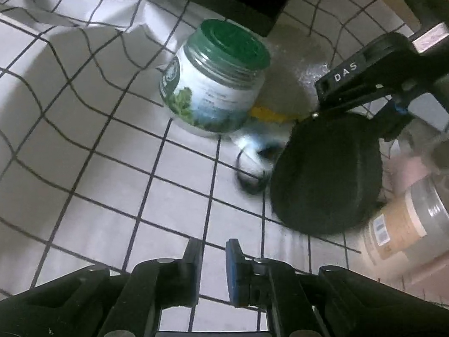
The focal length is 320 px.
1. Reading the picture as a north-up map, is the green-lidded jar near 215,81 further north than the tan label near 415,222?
Yes.
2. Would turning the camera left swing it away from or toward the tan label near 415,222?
Away from.
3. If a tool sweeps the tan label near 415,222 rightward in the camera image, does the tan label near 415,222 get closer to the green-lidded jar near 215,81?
No.
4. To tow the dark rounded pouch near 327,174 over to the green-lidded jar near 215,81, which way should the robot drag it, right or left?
Left.
